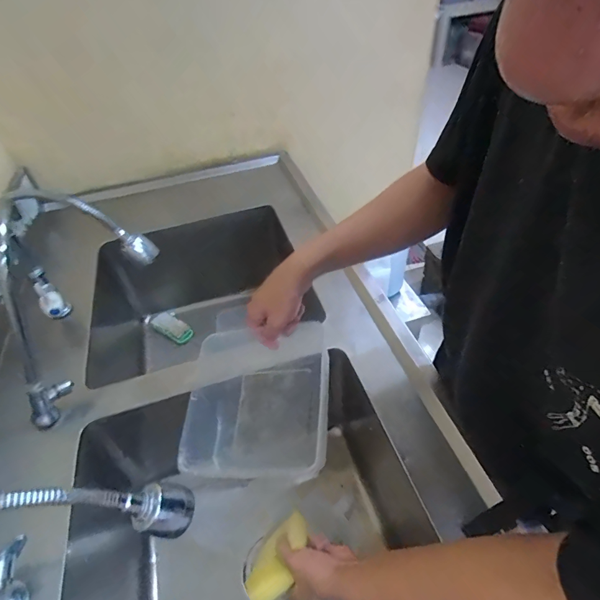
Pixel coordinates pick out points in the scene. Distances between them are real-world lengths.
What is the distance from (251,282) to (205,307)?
16.0 cm

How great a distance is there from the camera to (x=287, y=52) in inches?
43.12

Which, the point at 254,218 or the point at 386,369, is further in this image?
the point at 254,218

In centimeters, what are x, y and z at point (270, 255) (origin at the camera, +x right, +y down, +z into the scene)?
(-8.8, -13.3, 113.1)

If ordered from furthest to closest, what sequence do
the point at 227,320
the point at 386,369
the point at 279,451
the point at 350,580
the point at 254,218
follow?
the point at 227,320 > the point at 254,218 > the point at 386,369 > the point at 279,451 > the point at 350,580

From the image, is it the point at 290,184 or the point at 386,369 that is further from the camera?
the point at 290,184

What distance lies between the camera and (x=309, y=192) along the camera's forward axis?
4.086 feet

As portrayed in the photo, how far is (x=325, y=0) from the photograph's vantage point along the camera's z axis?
1.10m

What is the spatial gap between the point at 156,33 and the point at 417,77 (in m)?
0.75

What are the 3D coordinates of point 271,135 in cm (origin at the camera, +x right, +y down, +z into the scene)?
(-9.0, -51.0, 117.3)

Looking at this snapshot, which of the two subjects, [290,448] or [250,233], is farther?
[250,233]

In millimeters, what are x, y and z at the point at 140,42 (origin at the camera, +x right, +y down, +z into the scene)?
(-327, -526, 773)

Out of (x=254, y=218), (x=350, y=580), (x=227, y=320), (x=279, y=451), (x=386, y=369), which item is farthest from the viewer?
(x=227, y=320)

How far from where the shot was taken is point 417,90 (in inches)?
46.15

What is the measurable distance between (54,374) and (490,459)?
0.88m

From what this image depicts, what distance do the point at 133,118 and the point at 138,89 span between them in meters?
0.11

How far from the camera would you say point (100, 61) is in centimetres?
69.8

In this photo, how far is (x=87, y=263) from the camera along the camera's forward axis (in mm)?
1133

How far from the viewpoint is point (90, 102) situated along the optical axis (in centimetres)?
77.5

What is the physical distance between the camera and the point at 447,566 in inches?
14.06

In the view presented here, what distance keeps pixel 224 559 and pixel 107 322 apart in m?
0.70

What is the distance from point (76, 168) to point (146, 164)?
0.24m

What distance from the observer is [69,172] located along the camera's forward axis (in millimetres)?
999
